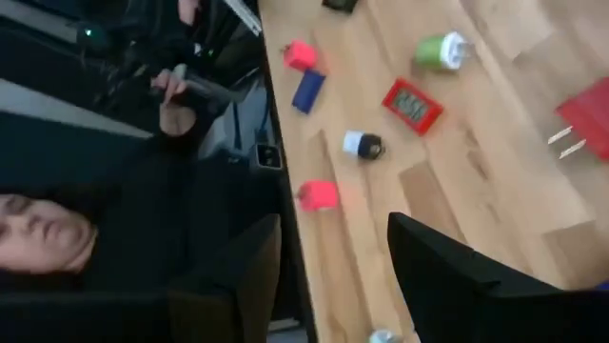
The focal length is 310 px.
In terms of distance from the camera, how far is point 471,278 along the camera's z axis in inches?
2.44

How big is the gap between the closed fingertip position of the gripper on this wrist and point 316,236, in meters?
0.332

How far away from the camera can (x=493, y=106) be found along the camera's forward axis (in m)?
0.277

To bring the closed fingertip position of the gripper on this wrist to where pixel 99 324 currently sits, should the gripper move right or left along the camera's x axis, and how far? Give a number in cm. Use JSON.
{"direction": "left", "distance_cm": 3.5}

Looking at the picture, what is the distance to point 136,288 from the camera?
46.7cm

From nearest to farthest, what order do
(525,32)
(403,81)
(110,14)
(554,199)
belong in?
1. (554,199)
2. (525,32)
3. (403,81)
4. (110,14)

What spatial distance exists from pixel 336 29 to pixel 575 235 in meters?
0.385

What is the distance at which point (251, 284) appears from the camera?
2.69 inches

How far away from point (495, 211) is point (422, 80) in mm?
157

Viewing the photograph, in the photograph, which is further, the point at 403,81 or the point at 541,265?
the point at 403,81

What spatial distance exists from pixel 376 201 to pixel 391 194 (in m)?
0.022

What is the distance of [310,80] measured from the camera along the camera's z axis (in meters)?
0.467

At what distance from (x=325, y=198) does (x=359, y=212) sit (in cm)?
4.6

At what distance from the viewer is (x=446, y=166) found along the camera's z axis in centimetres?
30.3

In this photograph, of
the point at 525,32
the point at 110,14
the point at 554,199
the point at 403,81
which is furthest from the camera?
the point at 110,14

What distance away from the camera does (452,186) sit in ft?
0.970

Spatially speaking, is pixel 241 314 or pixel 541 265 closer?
pixel 241 314

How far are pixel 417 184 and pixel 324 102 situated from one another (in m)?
0.201

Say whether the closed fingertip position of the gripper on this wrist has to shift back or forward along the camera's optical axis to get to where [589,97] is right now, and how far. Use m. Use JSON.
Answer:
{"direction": "forward", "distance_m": 0.098}

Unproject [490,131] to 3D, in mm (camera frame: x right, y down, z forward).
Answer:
(162, -36, 276)

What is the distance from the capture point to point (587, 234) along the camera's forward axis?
217 mm

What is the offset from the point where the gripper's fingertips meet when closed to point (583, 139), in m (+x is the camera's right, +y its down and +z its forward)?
(0.174, -0.040, 0.097)

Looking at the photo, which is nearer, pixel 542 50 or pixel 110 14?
pixel 542 50

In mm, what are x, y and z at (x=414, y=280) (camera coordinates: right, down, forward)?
(29, 30, 85)

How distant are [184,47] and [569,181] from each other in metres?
0.862

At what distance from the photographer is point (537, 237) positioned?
23.9cm

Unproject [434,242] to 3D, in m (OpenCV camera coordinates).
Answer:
(0.032, 0.019, 0.080)
